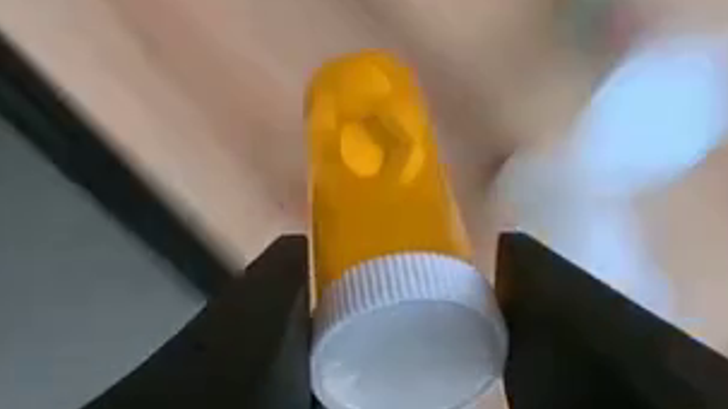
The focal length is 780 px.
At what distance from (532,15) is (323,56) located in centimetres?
6.0

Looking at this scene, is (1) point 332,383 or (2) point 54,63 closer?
(1) point 332,383

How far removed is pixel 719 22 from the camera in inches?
8.26

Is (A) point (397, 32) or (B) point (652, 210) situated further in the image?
(B) point (652, 210)

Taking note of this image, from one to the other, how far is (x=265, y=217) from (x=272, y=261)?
0.515 ft

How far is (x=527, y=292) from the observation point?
0.089 metres

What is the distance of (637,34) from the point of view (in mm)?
213

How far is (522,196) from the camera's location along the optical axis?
0.242m

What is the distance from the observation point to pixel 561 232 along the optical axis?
248 mm

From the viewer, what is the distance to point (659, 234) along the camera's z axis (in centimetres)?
24.6

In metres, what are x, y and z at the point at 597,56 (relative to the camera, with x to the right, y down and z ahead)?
(0.065, -0.042, 0.217)

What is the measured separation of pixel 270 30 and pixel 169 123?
0.150ft

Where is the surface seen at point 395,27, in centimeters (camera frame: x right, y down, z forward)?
(0.9, -5.0, 21.7)

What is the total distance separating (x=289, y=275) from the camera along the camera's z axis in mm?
92

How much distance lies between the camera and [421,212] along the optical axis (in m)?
0.102

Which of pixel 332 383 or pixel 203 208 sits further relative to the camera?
pixel 203 208

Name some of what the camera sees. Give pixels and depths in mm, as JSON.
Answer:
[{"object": "orange bottle", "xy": [383, 220], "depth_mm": 101}]

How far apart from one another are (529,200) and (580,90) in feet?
0.127
